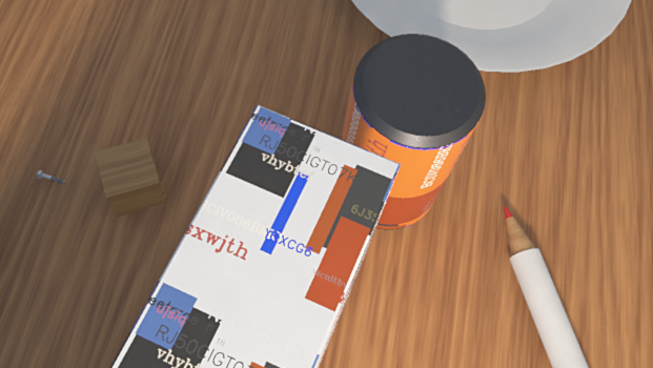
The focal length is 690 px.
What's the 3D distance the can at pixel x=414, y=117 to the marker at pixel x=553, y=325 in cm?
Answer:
16.0 cm.
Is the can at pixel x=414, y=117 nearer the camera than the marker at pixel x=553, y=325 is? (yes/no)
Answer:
Yes.
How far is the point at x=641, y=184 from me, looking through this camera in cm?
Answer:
46.4 cm.
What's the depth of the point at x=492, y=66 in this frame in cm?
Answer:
46.6 cm.
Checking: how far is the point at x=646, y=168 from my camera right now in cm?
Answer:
46.9 cm.
